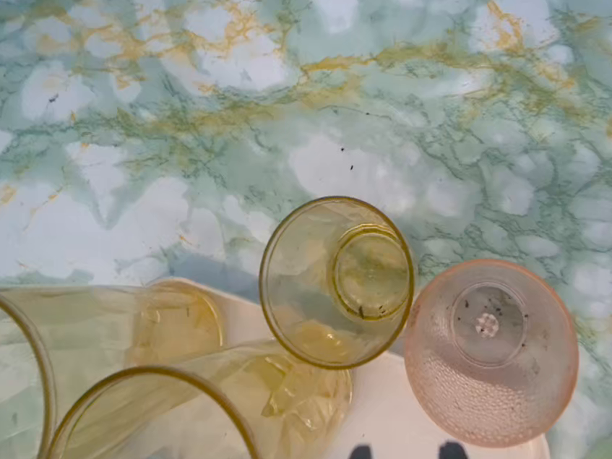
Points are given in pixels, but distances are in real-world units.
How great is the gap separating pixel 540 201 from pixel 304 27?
7.29 inches

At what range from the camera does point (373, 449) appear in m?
0.29

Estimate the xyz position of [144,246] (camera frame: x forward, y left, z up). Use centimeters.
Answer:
(35.7, 10.2, -0.9)

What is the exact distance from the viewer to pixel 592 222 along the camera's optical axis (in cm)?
25.1

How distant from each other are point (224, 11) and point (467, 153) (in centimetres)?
19.2

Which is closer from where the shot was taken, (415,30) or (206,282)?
(415,30)

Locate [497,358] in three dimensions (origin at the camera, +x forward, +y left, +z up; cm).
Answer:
(19.7, -8.2, -5.1)

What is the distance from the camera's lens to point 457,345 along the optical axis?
0.20 metres

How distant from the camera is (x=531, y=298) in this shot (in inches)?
7.56

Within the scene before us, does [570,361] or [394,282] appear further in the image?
[394,282]

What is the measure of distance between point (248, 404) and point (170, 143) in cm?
22.1

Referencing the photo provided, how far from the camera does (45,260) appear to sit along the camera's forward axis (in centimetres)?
38.5

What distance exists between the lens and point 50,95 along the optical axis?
39.1 cm

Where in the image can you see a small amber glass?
(337, 283)

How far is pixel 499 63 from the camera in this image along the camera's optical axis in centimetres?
27.3

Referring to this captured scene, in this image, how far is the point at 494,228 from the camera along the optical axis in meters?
0.27

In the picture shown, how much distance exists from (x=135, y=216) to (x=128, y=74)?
9.5cm
